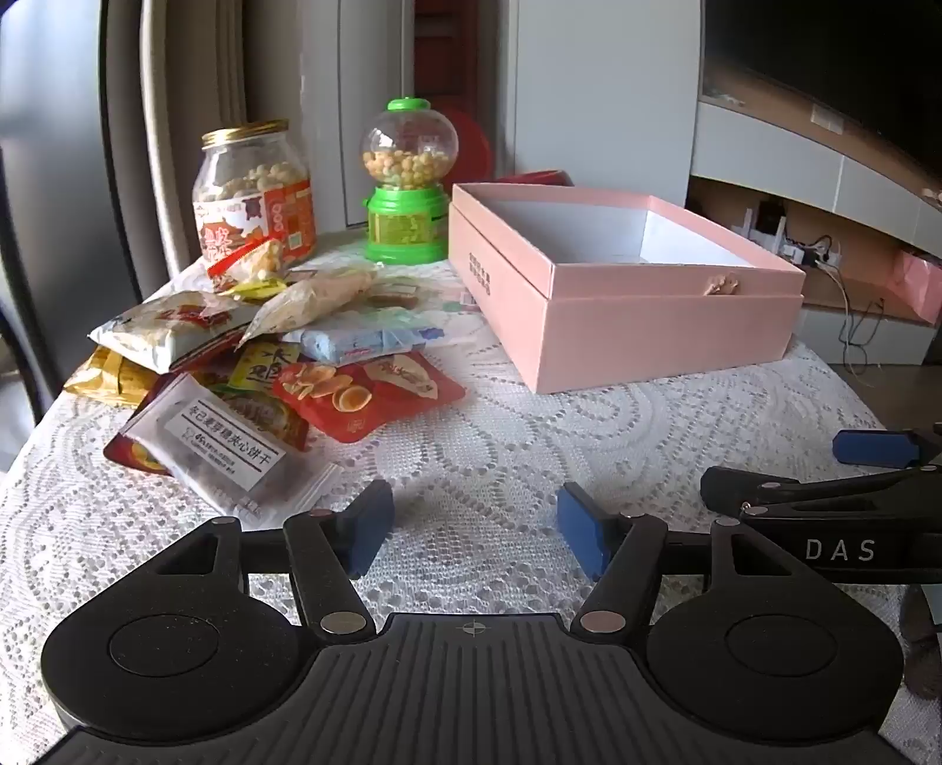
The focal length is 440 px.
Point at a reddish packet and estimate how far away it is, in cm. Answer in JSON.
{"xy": [348, 402], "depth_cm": 18.4}
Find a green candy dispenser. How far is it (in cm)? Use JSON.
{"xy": [410, 150], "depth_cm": 32.4}
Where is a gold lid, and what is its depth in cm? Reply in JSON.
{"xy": [224, 136], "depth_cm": 29.4}
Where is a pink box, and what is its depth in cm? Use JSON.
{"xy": [593, 288], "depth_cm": 18.8}
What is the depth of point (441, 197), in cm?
36.5
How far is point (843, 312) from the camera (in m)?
1.13
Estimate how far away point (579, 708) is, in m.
0.04
